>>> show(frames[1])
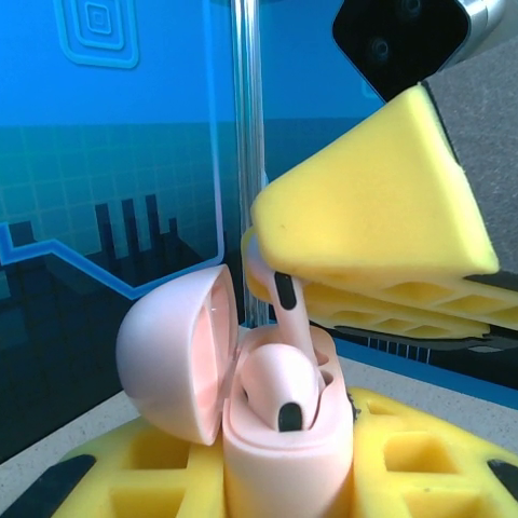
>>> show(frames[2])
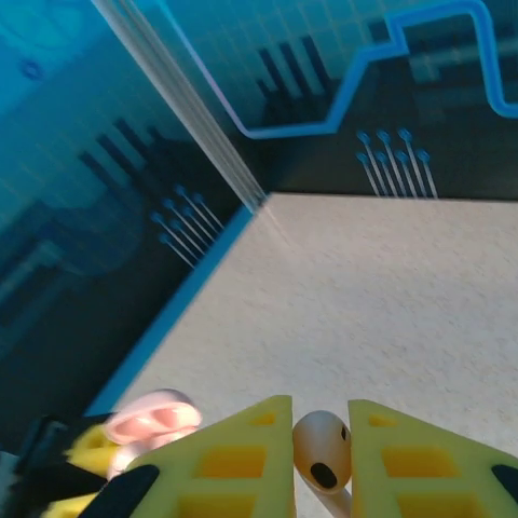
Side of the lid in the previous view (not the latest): left.
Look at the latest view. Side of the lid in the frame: left.
